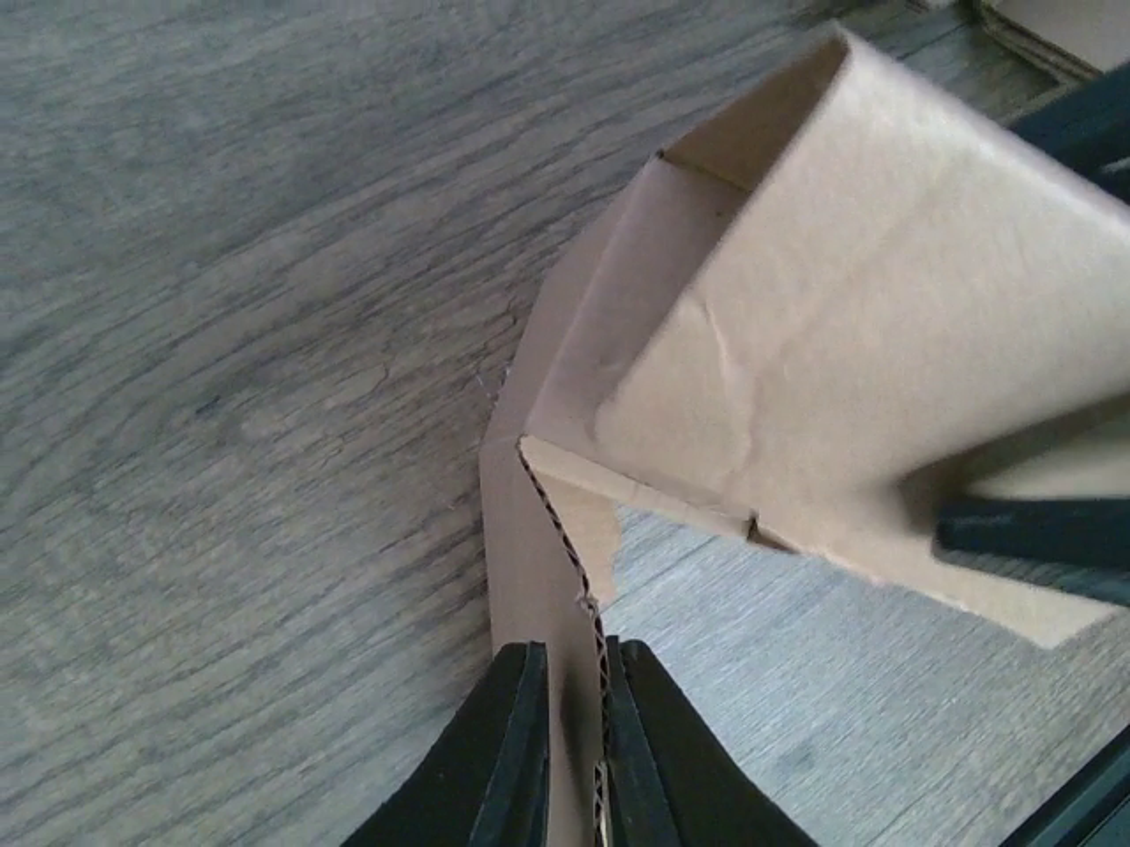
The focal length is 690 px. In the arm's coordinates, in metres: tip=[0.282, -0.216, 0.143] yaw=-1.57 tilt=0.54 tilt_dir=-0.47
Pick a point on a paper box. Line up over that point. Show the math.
Paper box: at (844, 286)
Where the gripper would land: (467, 555)
Error right in the picture ≈ 0.026 m
Error up in the picture ≈ 0.050 m
Picture right, in the arm's axes = (cos(yaw), sin(yaw)) = (cos(-1.57), sin(-1.57)) = (0.001, -1.000)
Picture up, in the arm's axes = (-sin(yaw), cos(yaw)) = (1.000, 0.001)
Move = error right * picture right + error up * picture up = 0.026 * (0.001, -1.000) + 0.050 * (1.000, 0.001) = (0.050, -0.026) m
Target = tip + move = (0.282, -0.216) + (0.050, -0.026) = (0.332, -0.242) m
Length of the move = sqrt(0.050^2 + (-0.026)^2) = 0.056 m
Lined up to begin with (within 0.02 m)? 0.056 >= 0.02, so no
